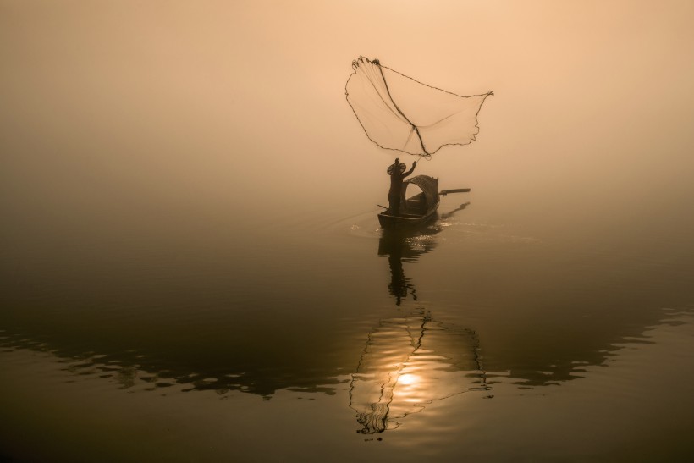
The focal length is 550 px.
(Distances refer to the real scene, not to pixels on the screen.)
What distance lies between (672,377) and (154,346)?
14.6 metres

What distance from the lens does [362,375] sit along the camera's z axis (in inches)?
579

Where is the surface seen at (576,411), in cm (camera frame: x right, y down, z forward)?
(535, 420, 1272)

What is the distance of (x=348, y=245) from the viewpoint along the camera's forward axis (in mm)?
29172

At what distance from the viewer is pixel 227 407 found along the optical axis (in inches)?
518

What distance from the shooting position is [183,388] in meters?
14.1

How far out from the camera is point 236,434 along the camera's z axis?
1211 cm

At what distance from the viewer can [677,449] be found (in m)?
11.3

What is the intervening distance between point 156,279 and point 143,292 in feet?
5.77

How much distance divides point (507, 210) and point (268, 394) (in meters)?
31.1

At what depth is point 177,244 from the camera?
1200 inches

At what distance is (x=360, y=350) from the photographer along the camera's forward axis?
1638cm

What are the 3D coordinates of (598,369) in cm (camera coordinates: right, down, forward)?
(685, 375, 1485)

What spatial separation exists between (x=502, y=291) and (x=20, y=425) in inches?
650

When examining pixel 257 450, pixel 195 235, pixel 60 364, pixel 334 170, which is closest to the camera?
pixel 257 450

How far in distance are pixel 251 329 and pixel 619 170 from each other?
6675cm

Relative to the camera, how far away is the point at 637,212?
39531mm

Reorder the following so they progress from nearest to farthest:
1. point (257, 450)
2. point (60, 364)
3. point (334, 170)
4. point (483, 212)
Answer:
point (257, 450) → point (60, 364) → point (483, 212) → point (334, 170)

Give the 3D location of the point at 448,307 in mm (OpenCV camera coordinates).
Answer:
(3713, 2796, 20047)

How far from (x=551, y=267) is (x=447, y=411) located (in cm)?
1416

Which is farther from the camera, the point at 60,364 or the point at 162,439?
the point at 60,364

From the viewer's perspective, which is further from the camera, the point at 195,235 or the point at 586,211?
the point at 586,211

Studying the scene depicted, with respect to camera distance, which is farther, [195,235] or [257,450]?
[195,235]
